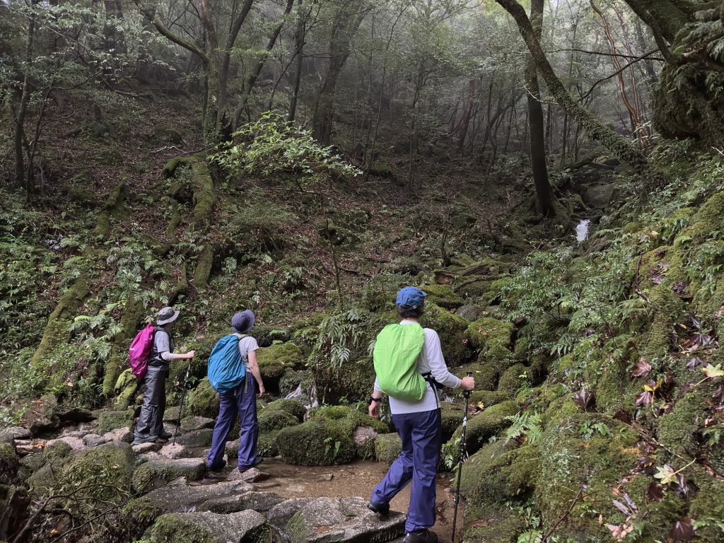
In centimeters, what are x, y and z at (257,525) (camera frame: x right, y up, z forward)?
(-87, -213, 360)

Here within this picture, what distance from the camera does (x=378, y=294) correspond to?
9.35 meters

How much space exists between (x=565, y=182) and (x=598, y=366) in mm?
19374

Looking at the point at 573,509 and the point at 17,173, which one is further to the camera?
the point at 17,173

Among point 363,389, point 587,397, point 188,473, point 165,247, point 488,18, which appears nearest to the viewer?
point 587,397

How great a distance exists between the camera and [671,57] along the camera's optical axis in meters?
8.01

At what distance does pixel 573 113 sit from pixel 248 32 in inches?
747

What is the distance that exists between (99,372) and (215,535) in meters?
7.73

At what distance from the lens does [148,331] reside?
6512 mm

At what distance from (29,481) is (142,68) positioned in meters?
28.5

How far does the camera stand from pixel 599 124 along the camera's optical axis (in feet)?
34.9

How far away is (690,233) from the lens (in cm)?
513

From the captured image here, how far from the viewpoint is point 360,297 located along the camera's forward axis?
34.0 feet

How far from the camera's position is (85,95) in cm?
1647

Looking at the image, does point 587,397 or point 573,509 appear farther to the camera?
point 587,397

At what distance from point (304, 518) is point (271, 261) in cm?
1093

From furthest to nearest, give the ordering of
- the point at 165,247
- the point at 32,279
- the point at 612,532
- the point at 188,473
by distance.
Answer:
1. the point at 165,247
2. the point at 32,279
3. the point at 188,473
4. the point at 612,532

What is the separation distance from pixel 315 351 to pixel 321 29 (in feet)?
69.3

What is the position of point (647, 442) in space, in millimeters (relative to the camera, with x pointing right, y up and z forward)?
(2121, -1275, 3197)

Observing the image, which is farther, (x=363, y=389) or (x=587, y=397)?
(x=363, y=389)

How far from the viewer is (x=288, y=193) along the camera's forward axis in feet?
60.9

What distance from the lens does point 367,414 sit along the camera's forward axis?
6.80m

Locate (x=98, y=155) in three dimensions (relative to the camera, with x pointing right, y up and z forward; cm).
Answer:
(-1030, 455, 1683)
